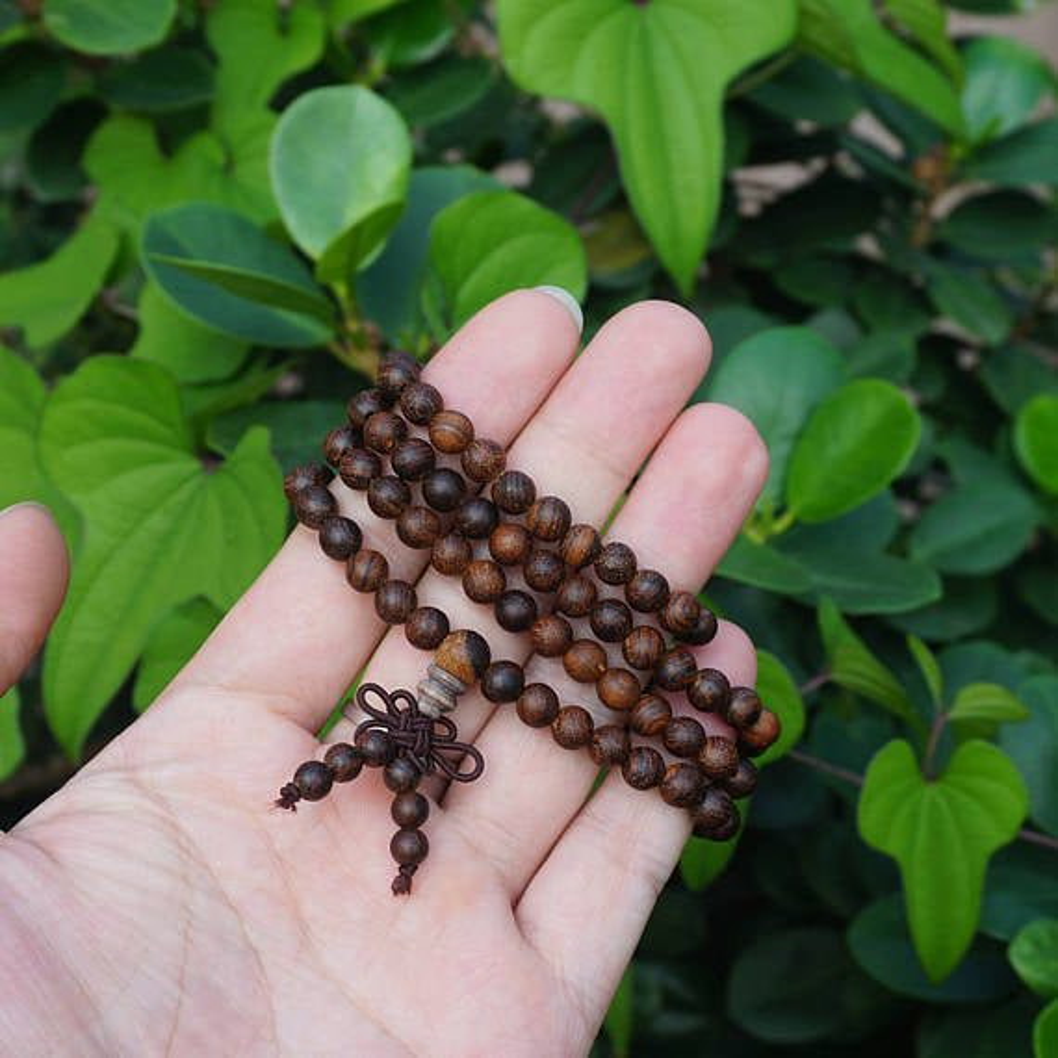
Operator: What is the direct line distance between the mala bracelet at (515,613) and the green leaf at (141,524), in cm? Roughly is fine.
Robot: 7cm or so.
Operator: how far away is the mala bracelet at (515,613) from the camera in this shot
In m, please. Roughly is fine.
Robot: It's roughly 0.26m from the lens.
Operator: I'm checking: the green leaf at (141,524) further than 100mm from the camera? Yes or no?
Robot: yes
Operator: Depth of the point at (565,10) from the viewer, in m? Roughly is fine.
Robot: Looks like 0.27m.
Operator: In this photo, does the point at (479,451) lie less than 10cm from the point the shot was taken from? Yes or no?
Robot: no
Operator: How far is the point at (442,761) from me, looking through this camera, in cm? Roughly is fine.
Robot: The point at (442,761) sits about 25cm away.
